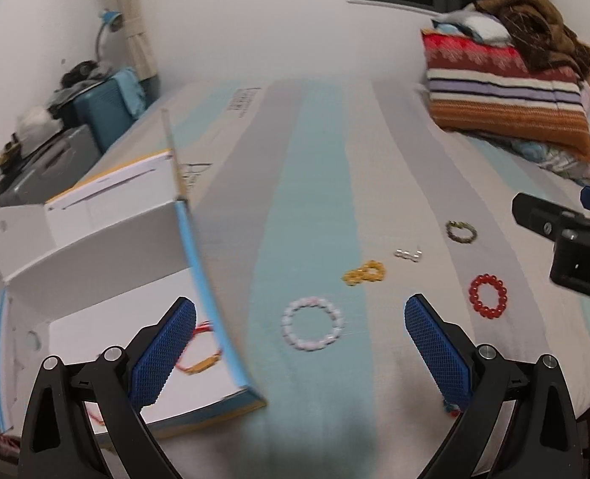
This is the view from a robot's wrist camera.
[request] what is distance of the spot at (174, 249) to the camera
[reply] The spot at (174, 249) sits about 329 millimetres away.
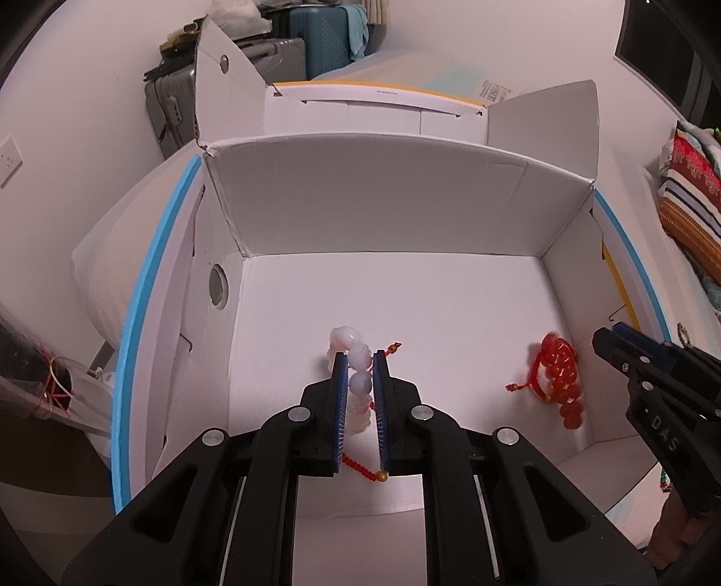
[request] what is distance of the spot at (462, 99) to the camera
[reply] The spot at (462, 99) sits about 334 millimetres away.
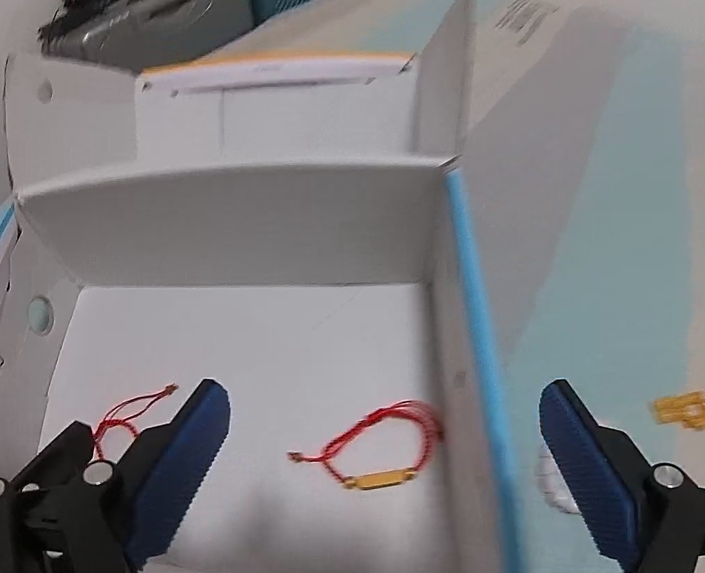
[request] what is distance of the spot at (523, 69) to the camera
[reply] The spot at (523, 69) sits about 620 millimetres away.
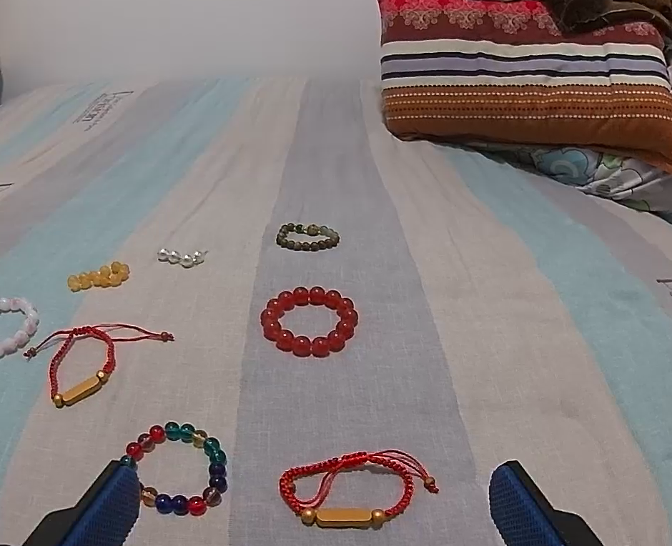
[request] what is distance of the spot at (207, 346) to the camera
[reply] The spot at (207, 346) sits about 304 millimetres away.
